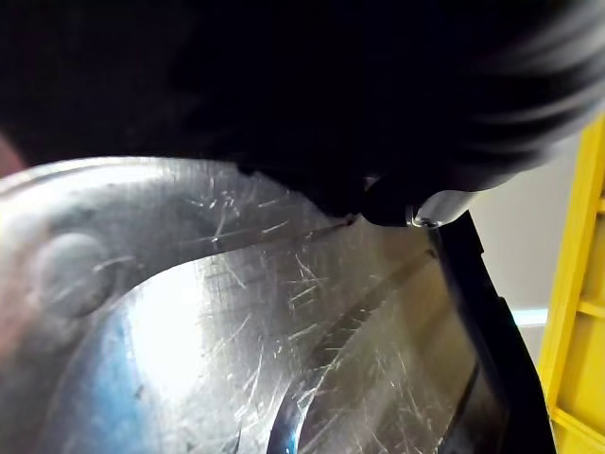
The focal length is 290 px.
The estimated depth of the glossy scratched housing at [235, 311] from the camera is 0.088 m.
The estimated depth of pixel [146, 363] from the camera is 0.075 m.
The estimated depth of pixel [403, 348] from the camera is 0.143 m.
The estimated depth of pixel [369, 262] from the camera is 0.121 m.
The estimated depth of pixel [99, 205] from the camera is 0.081 m.
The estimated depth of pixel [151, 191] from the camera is 0.086 m.
